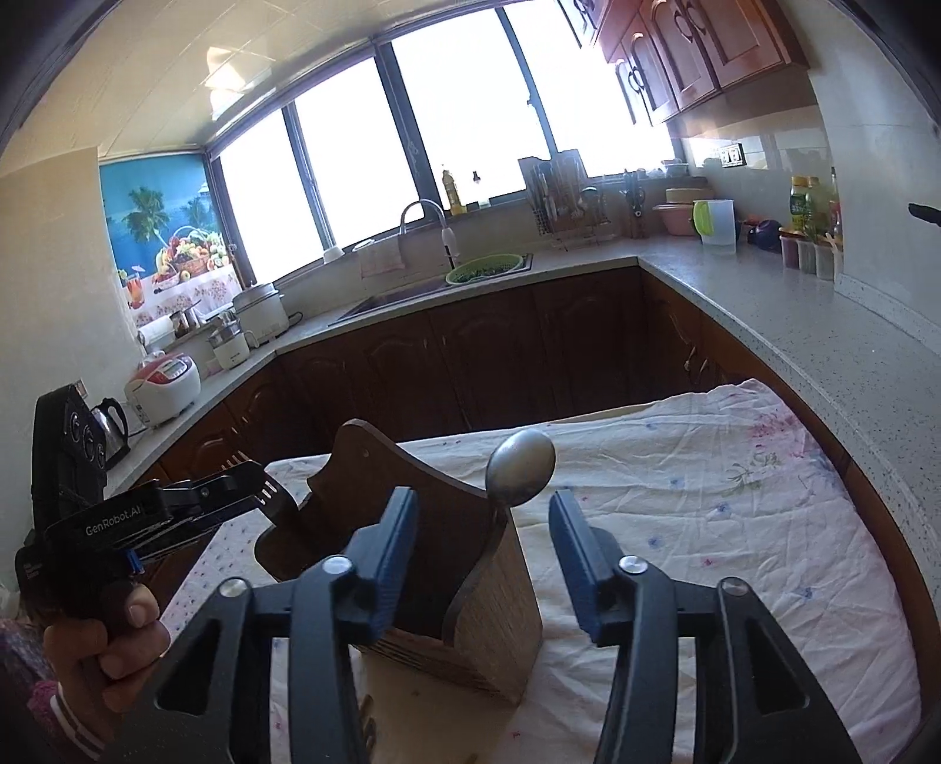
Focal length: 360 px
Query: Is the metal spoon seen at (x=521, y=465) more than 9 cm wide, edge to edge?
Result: No.
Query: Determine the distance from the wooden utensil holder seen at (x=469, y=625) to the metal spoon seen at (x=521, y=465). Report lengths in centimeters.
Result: Approx. 7.3 cm.
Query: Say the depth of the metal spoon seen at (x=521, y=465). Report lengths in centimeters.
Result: Approx. 15.8 cm.
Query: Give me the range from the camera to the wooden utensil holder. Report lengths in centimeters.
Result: Approx. 12.4 cm.
